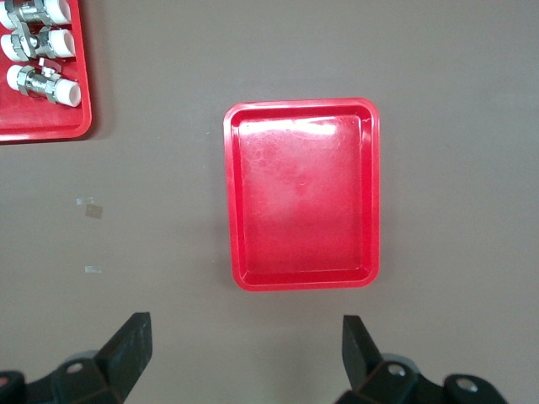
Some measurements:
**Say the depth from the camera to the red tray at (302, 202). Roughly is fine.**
60 cm.

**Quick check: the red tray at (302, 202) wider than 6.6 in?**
Yes.

